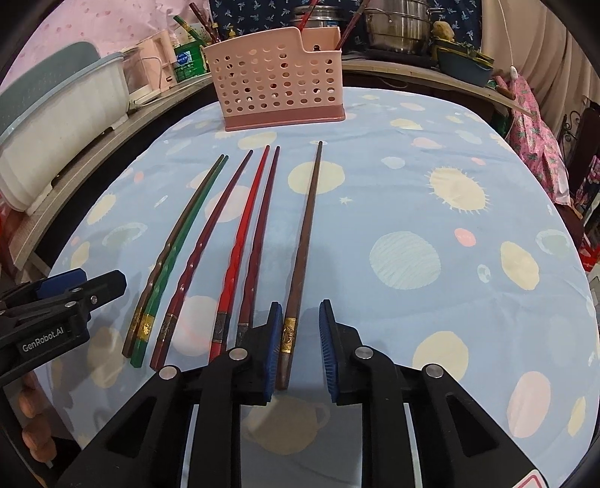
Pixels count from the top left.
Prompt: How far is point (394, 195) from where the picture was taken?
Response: 18.0 cm.

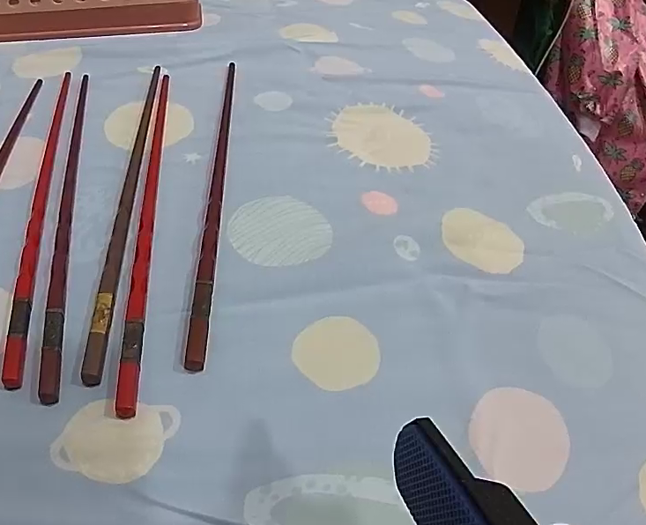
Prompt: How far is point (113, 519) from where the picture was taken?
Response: 15.3 cm.

